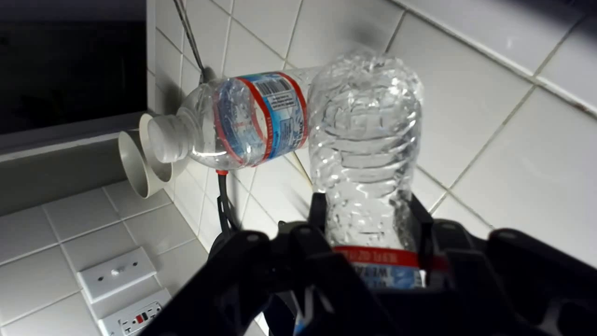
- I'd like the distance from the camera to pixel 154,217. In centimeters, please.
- 81.8 centimeters from the camera.
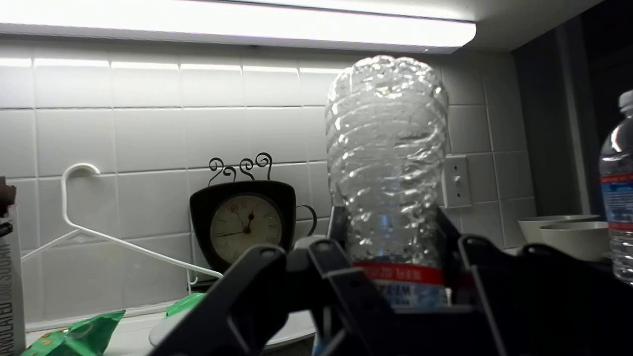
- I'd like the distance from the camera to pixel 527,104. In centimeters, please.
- 98.0 centimeters from the camera.
